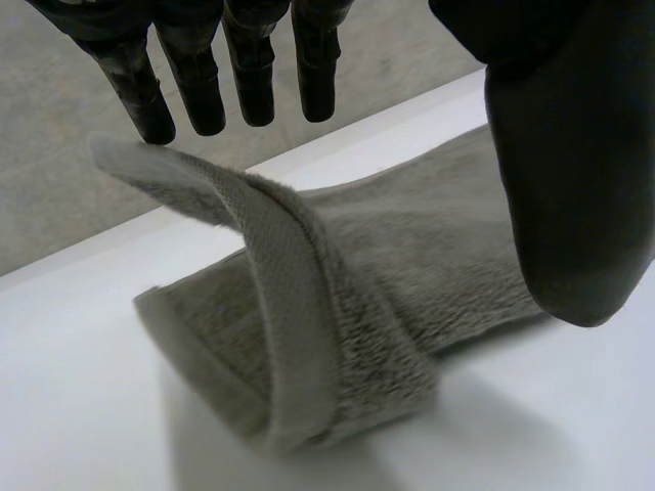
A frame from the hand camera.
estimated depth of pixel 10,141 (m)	0.518
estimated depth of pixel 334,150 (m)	0.597
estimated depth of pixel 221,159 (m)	0.642
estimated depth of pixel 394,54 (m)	0.725
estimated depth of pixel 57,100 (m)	0.528
